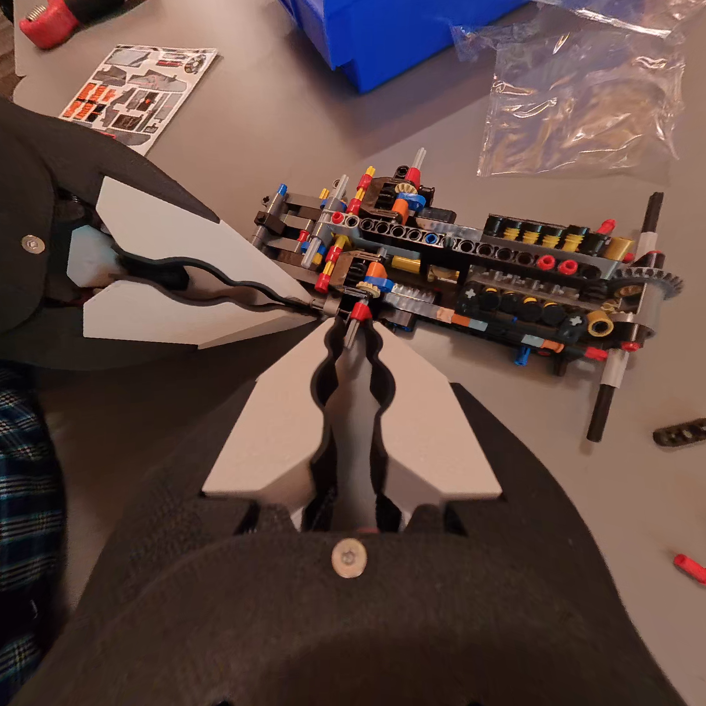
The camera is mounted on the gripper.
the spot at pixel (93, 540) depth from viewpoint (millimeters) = 163
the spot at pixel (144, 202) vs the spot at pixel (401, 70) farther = spot at pixel (401, 70)
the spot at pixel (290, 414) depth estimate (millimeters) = 82
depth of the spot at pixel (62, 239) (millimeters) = 114
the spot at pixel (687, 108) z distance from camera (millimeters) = 165
